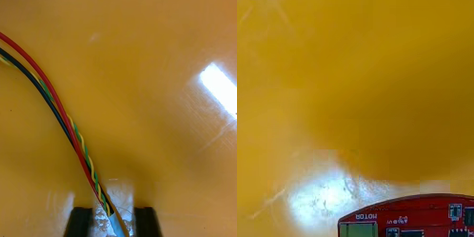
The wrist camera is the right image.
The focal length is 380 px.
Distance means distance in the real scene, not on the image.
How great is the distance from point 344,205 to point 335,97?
0.06 meters

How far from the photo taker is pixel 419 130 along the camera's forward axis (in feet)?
0.49

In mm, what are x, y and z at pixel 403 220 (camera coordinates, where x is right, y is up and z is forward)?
(15, -31, 120)

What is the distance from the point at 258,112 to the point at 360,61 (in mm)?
44

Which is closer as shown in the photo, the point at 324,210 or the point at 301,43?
the point at 301,43

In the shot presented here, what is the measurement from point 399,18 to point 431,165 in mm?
66

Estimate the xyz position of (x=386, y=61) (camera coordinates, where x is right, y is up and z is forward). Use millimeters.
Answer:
(11, 21, 133)

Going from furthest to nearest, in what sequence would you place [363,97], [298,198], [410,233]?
1. [298,198]
2. [363,97]
3. [410,233]

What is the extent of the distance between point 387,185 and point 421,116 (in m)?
0.04

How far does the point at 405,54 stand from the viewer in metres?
0.13

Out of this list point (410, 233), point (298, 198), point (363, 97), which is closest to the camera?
point (410, 233)

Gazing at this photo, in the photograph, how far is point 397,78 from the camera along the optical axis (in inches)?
5.40

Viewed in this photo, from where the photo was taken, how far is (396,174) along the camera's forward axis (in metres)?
0.16

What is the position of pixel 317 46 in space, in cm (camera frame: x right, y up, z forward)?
(-1.3, 2.5, 13.0)

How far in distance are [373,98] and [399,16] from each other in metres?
0.03

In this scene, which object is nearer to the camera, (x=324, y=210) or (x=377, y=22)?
(x=377, y=22)

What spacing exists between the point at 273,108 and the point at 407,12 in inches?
2.42

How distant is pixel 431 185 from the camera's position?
16.5cm

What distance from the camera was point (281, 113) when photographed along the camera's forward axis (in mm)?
145

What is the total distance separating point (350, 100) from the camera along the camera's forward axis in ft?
0.47

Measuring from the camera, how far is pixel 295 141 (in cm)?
15.2

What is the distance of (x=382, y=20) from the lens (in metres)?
0.12
